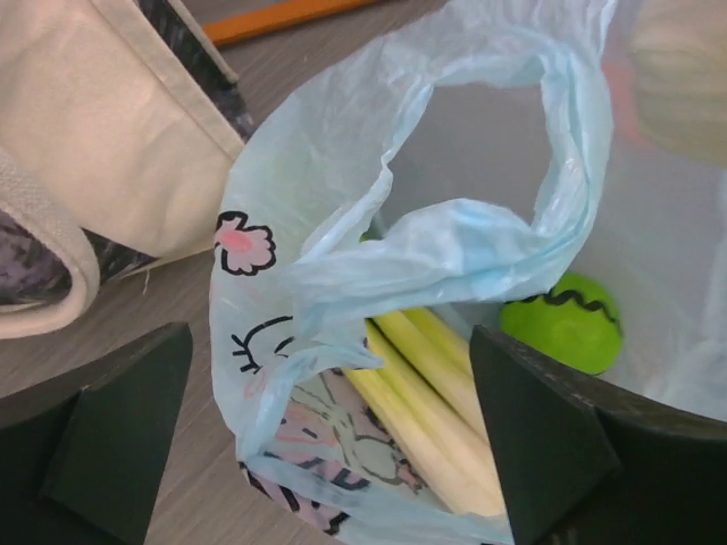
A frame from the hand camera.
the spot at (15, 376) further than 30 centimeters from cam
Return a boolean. True
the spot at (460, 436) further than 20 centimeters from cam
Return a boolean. True
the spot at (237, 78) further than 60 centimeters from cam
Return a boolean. False
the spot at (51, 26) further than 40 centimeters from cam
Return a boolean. False
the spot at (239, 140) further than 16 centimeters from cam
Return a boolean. True
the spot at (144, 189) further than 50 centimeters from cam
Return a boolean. False
